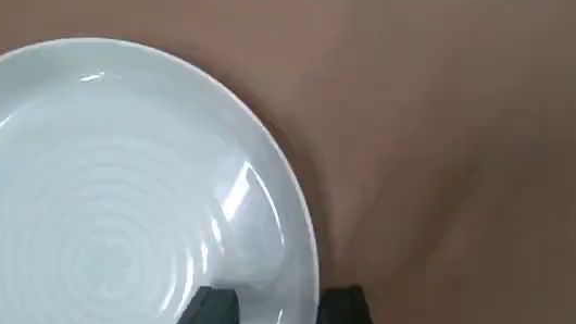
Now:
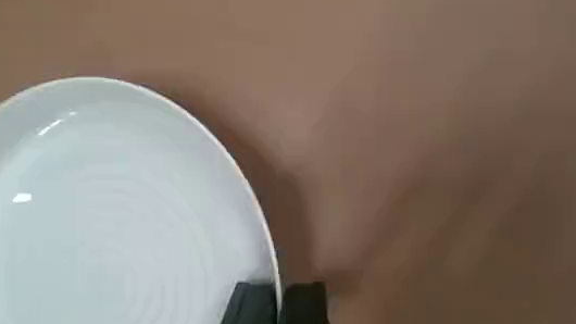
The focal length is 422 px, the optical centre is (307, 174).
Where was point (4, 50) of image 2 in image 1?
out of view
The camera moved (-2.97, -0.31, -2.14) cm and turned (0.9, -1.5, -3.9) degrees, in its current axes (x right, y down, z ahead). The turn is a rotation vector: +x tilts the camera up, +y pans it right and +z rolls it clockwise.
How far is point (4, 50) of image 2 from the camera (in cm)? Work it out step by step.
Match in image 1: out of view, so can't triangulate
Depth: about 20.9 cm
